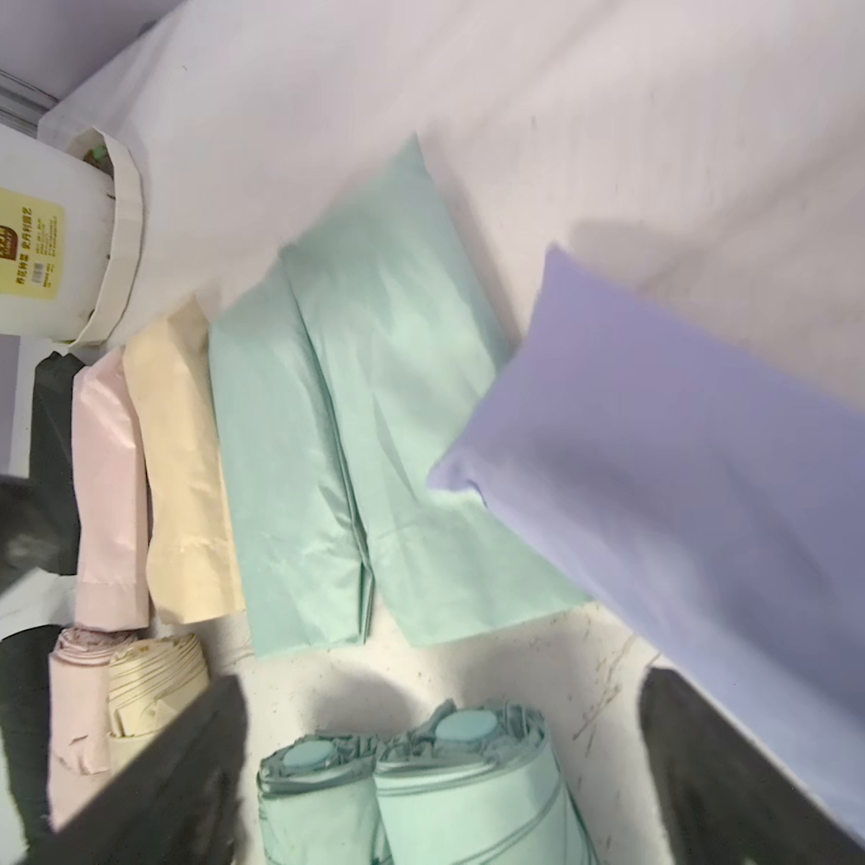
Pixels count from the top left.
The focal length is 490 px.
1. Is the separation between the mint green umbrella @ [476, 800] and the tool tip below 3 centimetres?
no
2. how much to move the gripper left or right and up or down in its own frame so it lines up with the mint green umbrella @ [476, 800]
It's 0.4 inches right and 2.3 inches down.
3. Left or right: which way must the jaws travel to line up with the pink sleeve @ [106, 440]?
The pink sleeve @ [106, 440]? left.
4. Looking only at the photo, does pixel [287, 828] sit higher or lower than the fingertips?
In the photo, pixel [287, 828] appears lower than the fingertips.
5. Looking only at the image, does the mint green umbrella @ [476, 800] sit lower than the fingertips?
Yes.
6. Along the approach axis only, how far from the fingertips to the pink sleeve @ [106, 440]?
About 8.9 inches, forward only.
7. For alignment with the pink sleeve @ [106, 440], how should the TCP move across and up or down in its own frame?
Go 9.1 inches left and 2.7 inches down.
